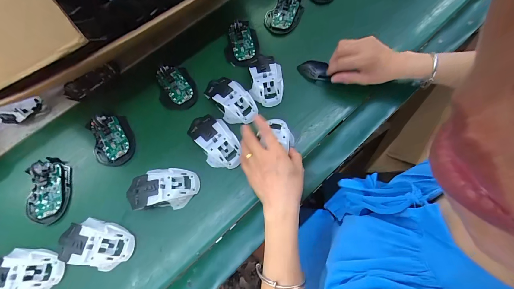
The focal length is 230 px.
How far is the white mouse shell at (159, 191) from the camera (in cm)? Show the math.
Edge pixels: (128, 189), (200, 188)
Actual span ≈ 11.9 cm
Span in pixels = √((200 - 128)² + (189 - 188)²) = 72 px
Distance from the camera = focal length · actual span / span in pixels = 230 · 11.9 / 72 = 38.0 cm
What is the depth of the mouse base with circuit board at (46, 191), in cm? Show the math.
Edge pixels: (47, 156), (47, 225)
Actual span ≈ 12.0 cm
Span in pixels = 225 - 156 = 69 px
Distance from the camera = focal length · actual span / span in pixels = 230 · 12.0 / 69 = 40.0 cm
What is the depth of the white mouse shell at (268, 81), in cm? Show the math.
Edge pixels: (265, 55), (266, 107)
Actual span ≈ 10.1 cm
Span in pixels = √((266 - 265)² + (107 - 55)²) = 52 px
Distance from the camera = focal length · actual span / span in pixels = 230 · 10.1 / 52 = 44.7 cm
